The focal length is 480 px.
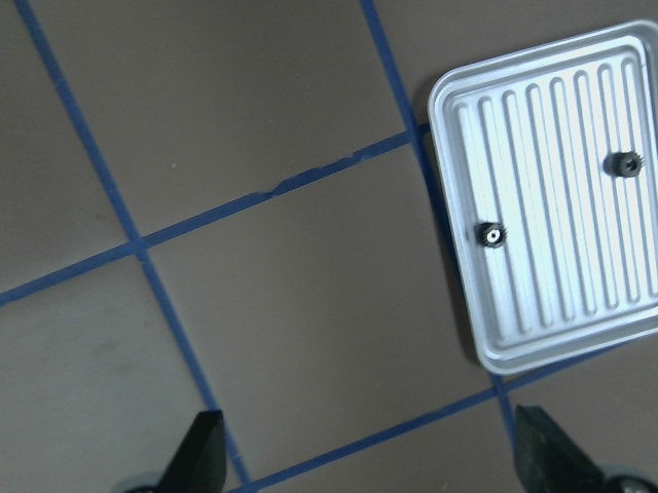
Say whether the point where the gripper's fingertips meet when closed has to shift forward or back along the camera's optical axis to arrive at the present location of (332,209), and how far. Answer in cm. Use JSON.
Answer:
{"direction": "forward", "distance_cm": 23.4}

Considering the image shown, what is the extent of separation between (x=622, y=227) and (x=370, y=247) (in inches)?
8.70

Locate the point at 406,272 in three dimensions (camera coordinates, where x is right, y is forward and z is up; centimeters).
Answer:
(6.6, 41.0, -2.1)

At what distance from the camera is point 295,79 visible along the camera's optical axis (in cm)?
37.2

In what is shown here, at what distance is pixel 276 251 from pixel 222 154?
8.9 centimetres

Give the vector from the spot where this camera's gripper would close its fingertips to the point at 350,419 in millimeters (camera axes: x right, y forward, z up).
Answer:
(6, 275, -99)

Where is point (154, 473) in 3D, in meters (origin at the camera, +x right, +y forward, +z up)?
(-0.159, 0.431, -0.204)

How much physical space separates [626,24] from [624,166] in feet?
0.37

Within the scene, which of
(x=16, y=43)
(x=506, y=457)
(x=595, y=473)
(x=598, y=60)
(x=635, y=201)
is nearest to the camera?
(x=595, y=473)

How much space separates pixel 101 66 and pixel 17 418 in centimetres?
30.8

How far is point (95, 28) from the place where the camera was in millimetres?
355

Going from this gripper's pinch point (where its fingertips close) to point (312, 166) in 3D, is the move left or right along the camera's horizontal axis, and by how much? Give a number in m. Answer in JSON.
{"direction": "left", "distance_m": 0.027}

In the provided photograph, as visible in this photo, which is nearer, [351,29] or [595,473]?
[595,473]

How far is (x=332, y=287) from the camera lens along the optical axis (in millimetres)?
409

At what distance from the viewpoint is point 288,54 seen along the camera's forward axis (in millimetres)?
368

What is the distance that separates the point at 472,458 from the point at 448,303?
0.16 m

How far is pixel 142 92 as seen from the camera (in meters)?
0.37

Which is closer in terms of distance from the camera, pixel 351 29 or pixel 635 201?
pixel 351 29

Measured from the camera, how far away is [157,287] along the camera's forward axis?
39.8 centimetres

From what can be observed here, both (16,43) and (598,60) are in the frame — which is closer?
(16,43)

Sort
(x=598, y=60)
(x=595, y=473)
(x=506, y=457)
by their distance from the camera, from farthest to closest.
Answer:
(x=506, y=457) → (x=598, y=60) → (x=595, y=473)

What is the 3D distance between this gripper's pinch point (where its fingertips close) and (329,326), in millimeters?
256

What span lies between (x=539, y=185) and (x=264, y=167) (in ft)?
0.75

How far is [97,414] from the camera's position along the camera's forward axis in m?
0.42

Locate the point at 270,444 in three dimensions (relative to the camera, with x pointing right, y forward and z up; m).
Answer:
(-0.054, 0.435, -0.179)

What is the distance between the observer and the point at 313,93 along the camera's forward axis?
0.38 m

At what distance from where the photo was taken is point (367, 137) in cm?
38.5
